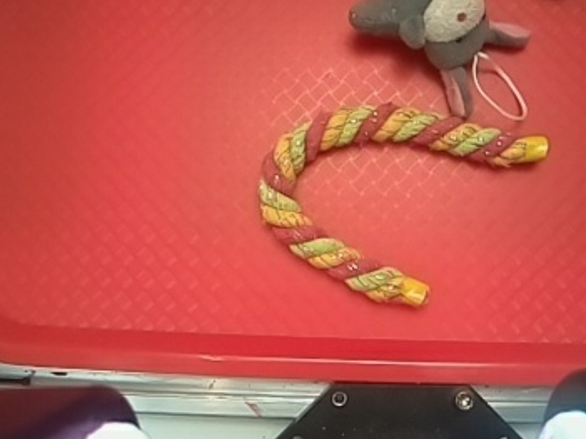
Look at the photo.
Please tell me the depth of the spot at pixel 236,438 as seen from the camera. about 29.7 cm
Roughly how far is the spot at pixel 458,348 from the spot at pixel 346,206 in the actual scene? about 9.4 cm
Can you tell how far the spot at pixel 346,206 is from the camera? about 29.4 cm
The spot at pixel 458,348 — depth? about 28.0 cm
